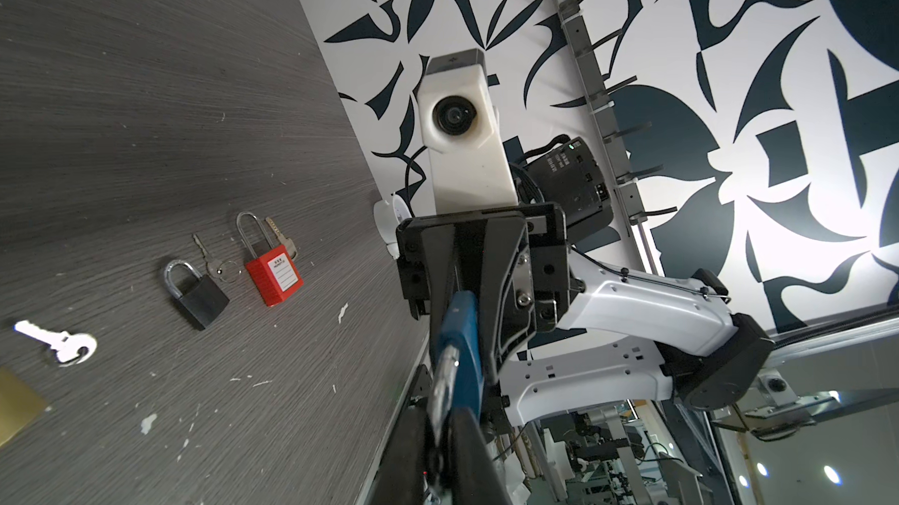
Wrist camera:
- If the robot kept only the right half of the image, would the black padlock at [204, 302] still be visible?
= no
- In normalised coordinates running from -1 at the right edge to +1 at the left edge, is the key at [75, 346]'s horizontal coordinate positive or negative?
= positive
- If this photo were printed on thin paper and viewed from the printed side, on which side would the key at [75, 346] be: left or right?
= left
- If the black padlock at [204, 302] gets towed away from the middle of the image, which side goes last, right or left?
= right
